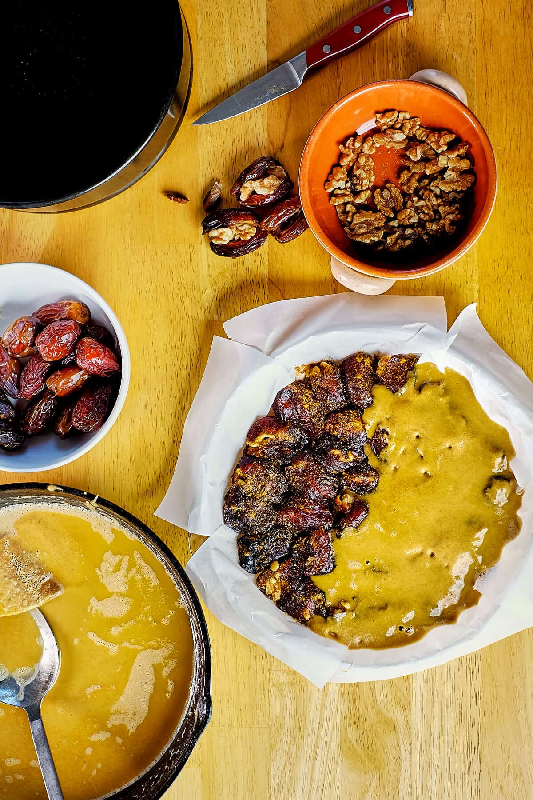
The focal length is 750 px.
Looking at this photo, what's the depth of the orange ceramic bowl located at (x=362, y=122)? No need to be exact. ~519 millimetres
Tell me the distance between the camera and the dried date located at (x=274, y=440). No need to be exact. ~544 millimetres
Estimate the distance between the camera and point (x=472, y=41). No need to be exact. ~540 millimetres
